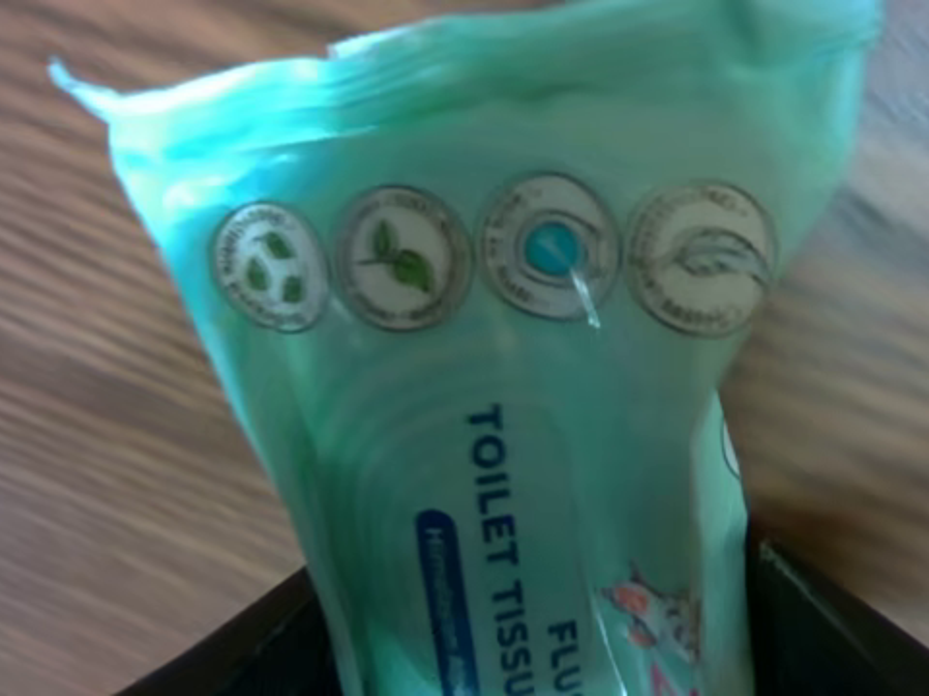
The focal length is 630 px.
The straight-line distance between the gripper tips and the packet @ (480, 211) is 56 mm.
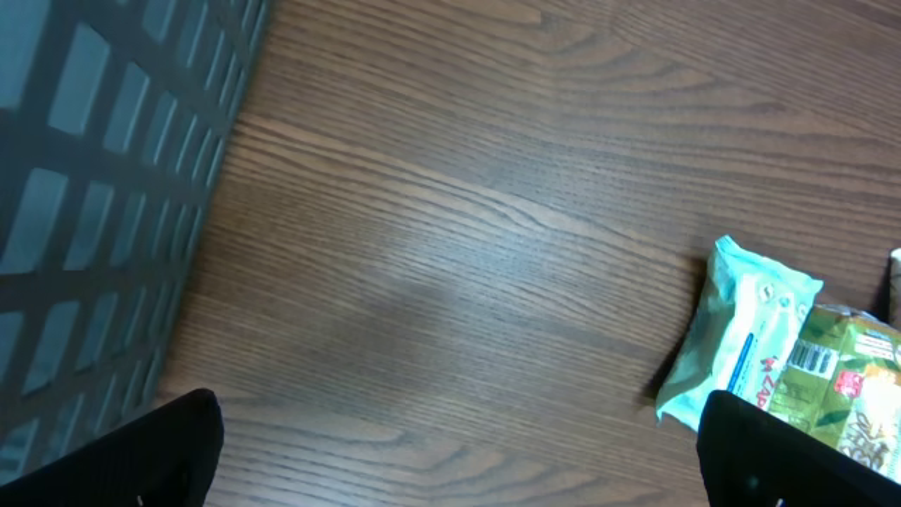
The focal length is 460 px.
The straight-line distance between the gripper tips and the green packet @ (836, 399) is 321 mm.
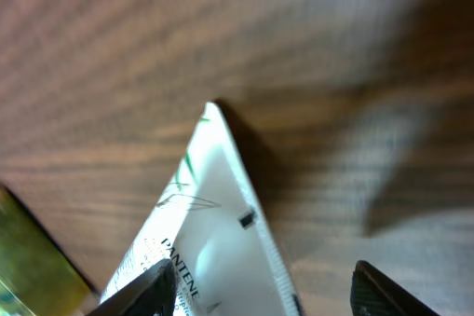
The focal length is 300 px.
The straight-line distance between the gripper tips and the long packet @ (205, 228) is 24 mm.
